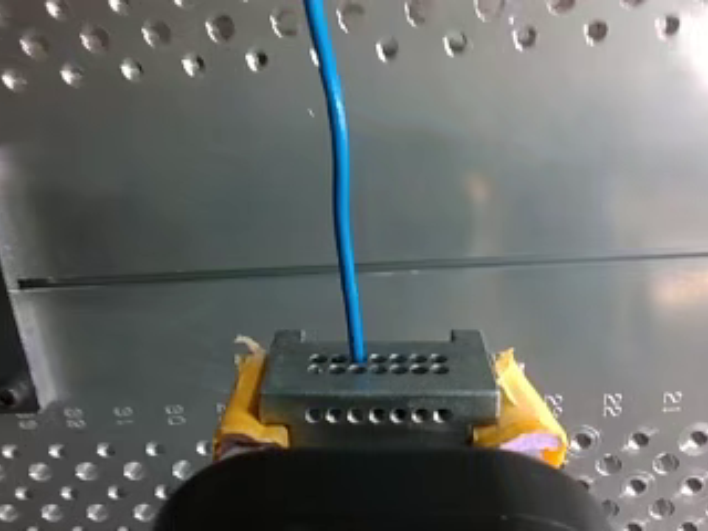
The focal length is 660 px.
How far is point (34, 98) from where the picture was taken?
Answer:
21.8 centimeters
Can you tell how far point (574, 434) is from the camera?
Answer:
23.7 centimeters
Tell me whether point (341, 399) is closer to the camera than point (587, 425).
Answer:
Yes
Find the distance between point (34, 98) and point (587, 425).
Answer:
21.7 centimeters
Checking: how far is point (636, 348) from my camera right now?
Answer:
22.4 centimeters
